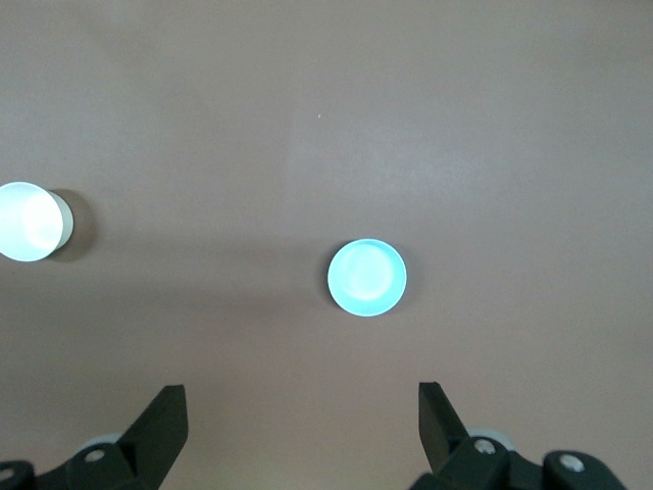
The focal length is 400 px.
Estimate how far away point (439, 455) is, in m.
0.122
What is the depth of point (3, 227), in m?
0.600
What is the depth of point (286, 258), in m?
0.640
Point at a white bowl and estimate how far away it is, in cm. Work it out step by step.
Location: (32, 222)
Edge pixels: (37, 186), (37, 260)
Span in the image = 260 − 186 = 74 px
Real span ≈ 11.4 cm
Distance from the camera = focal length × real span ÷ span in the image = 400 × 11.4 ÷ 74 = 61.6 cm
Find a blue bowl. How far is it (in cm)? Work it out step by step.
Location: (366, 277)
Edge pixels: (327, 278), (406, 278)
Span in the image = 406 − 327 = 79 px
Real span ≈ 12.3 cm
Distance from the camera = focal length × real span ÷ span in the image = 400 × 12.3 ÷ 79 = 62.3 cm
